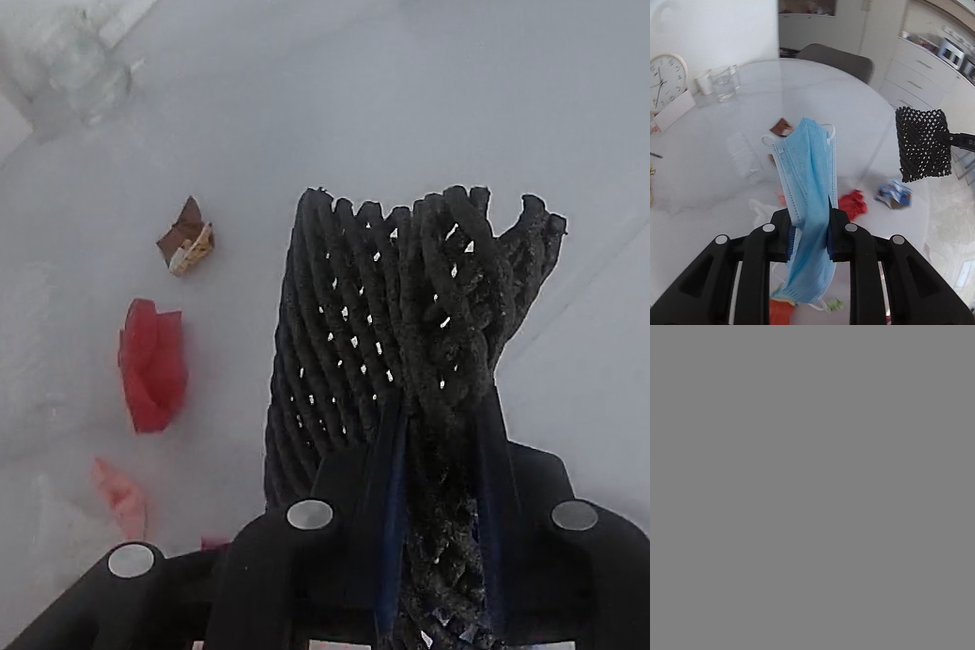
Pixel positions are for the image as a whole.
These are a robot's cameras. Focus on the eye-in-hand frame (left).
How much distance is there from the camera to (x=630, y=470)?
0.253 metres

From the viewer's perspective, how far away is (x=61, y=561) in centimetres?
37.9

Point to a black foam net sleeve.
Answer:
(413, 320)

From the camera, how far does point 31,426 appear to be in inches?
17.76

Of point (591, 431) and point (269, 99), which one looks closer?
point (591, 431)

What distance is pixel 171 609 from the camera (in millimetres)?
74

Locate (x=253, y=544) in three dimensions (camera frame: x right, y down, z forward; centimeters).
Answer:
(-1.1, 3.2, 8.0)

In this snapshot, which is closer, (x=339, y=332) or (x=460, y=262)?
(x=460, y=262)

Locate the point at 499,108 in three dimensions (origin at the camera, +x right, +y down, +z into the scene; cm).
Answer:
(12.4, -15.7, 38.7)

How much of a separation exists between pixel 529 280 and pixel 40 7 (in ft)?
2.807

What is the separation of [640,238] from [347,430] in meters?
0.235

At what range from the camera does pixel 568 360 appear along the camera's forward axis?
0.956 ft

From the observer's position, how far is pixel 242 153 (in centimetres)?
47.9

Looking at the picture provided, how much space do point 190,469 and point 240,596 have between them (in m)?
0.312

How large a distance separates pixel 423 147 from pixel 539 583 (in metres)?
0.370

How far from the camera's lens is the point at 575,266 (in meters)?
0.312

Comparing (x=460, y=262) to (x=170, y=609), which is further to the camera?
(x=460, y=262)

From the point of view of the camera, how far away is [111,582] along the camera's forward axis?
74mm
